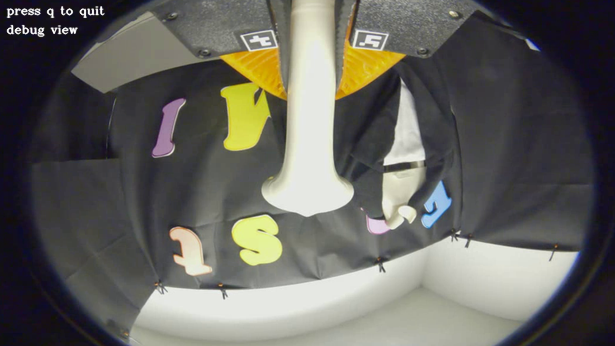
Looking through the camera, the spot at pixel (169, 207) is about 613 millimeters away.
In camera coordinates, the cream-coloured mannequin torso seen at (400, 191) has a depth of 354 millimeters.
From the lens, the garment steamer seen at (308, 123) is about 117 millimeters away.
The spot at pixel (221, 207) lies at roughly 675 millimeters from the camera.
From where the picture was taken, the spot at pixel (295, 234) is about 742 millimeters away.
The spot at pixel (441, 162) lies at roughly 340 millimeters from the camera.
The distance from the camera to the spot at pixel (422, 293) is 1324 millimeters.
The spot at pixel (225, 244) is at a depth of 682 millimeters.
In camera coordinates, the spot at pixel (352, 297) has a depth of 1152 millimeters.
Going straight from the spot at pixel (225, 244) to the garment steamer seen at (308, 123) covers 760 millimeters.
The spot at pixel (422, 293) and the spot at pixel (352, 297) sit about 963 millimeters from each other.
